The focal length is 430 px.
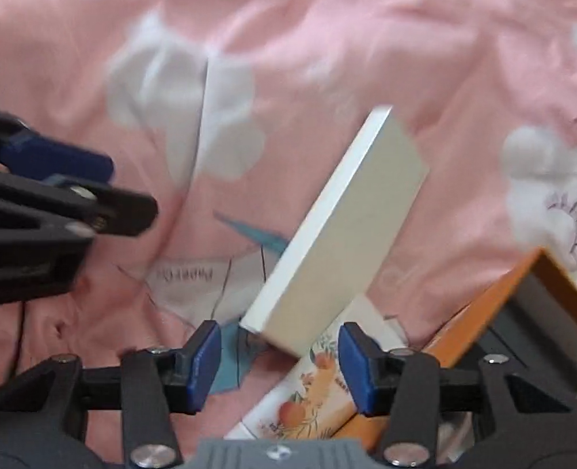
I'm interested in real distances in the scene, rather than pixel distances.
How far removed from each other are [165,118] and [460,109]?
0.226m

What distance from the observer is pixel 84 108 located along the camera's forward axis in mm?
222

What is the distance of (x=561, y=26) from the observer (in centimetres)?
45.6

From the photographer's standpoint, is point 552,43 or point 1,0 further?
point 552,43

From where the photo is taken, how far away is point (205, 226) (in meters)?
0.250

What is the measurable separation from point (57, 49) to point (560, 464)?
0.928 ft

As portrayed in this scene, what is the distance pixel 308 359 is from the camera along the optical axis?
9.04 inches

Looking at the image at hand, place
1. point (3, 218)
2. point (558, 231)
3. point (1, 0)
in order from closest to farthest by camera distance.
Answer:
point (3, 218)
point (1, 0)
point (558, 231)

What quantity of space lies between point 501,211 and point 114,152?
0.267 m

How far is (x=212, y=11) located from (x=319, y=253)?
22.5 cm

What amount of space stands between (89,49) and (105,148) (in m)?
0.070

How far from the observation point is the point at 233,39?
0.908 feet

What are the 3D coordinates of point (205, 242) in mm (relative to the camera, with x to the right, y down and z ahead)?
(-48, 5, 250)

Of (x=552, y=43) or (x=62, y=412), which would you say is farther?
(x=552, y=43)

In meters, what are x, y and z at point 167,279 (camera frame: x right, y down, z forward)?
(-0.072, 0.027, 0.250)

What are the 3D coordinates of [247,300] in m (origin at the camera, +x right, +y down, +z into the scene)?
(-0.024, 0.040, 0.258)

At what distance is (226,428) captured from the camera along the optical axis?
0.240 m

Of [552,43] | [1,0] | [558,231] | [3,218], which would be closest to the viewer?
[3,218]

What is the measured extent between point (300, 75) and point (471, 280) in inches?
6.96

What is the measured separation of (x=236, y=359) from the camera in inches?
9.93

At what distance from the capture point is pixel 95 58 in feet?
0.774

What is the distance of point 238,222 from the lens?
253mm
